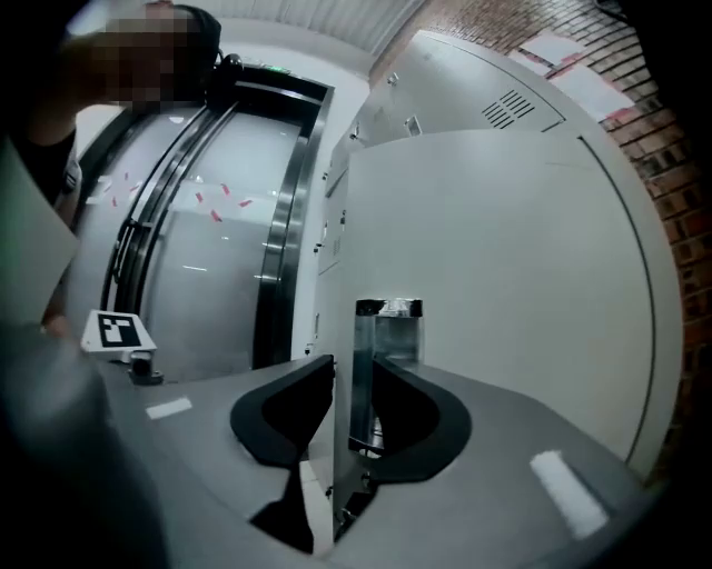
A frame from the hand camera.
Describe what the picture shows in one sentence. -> A fisheye view shows a gripper with black fingers at a shiny handle on a pale cabinet, with glass double doors and part of a person on the left and a brick wall on the right.
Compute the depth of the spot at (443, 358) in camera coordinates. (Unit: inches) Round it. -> The spot at (443, 358) sits about 8 in away.
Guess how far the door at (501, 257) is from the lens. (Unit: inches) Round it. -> Approximately 6 in.
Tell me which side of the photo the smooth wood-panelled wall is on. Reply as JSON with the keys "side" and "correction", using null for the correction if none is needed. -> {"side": "right", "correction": "The wall on the right is made of bricks, not smooth wood panels."}
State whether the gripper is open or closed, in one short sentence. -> The gripper is open, with a gap between its fingers.
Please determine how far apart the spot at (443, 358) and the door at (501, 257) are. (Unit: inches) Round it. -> It's about 6 in.
